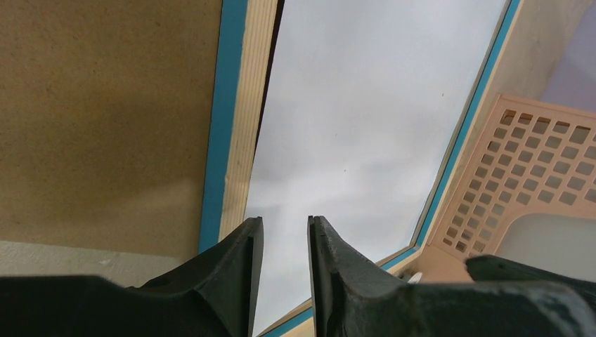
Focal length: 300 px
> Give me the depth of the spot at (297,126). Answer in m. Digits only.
0.192
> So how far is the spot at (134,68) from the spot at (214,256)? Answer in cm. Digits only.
8.6
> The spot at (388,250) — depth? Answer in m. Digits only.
0.374
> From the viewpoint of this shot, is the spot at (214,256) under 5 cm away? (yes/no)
No.
